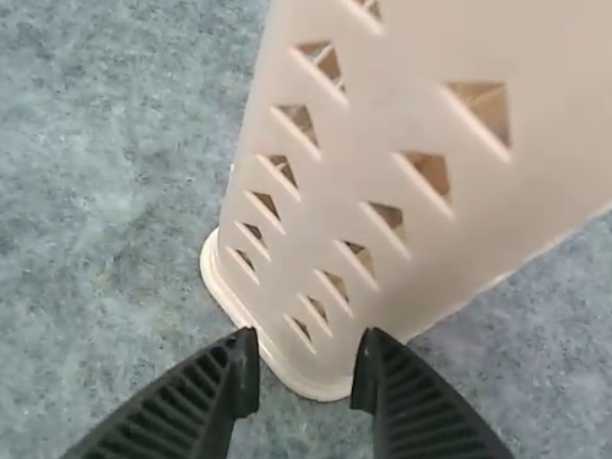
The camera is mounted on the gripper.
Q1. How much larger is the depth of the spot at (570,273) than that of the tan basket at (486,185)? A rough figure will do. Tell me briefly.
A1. About 13 centimeters further away.

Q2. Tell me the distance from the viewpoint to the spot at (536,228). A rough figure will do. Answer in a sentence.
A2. The depth is 8 centimeters.

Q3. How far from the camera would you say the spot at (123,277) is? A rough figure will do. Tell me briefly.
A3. 17 centimeters from the camera.

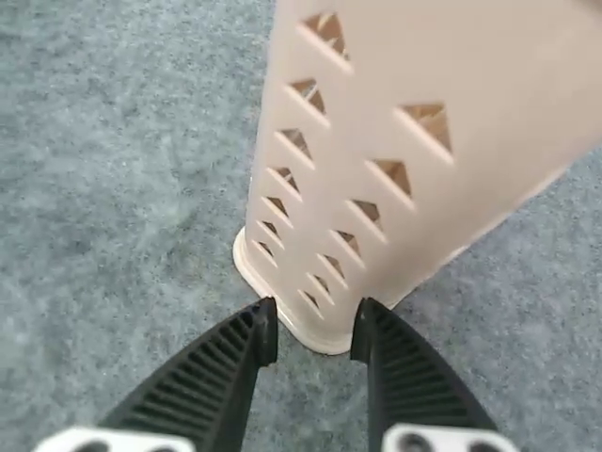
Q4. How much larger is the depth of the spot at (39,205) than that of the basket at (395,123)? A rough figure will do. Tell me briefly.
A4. About 9 centimeters further away.

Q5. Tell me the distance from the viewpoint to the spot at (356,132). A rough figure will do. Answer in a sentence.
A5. The depth is 9 centimeters.

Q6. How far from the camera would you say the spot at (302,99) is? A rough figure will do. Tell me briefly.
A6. 10 centimeters from the camera.

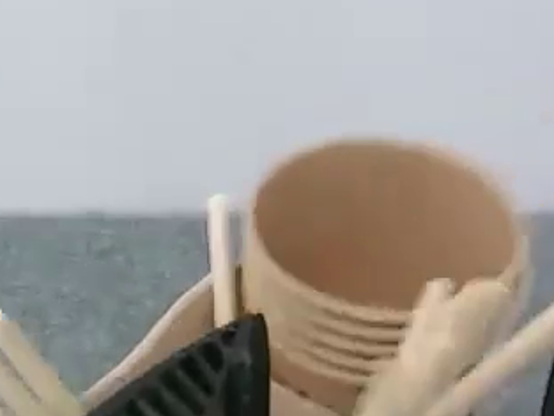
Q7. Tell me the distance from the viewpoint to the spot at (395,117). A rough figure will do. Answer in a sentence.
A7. The depth is 51 centimeters.

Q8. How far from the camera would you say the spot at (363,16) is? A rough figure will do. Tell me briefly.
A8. 46 centimeters from the camera.

